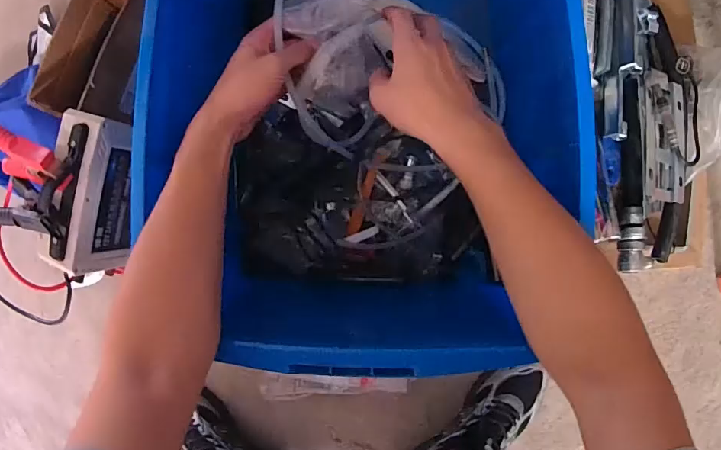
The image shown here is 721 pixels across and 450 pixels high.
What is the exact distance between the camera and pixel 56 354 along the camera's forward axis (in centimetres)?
78.1

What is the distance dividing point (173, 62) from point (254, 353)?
0.297m

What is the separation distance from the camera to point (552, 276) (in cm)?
31.6

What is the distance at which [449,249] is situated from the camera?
25.36 inches

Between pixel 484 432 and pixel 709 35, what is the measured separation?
2.599 ft

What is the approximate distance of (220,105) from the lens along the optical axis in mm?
411

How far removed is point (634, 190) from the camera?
1.864 feet

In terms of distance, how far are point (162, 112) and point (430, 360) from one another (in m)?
0.341

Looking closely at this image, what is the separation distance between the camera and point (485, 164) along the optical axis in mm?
351

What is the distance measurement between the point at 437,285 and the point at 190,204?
0.381 m

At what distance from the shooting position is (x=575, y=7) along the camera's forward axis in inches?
14.34

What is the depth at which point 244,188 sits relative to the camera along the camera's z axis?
25.84 inches

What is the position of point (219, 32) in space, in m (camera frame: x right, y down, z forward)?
(-0.177, -0.235, 0.532)

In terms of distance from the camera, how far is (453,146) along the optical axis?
36.6 centimetres

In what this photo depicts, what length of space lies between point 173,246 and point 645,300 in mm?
714

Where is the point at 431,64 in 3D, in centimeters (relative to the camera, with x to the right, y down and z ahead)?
(6.2, -13.7, 38.6)

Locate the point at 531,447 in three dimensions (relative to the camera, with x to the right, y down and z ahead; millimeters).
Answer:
(296, 407, 731)
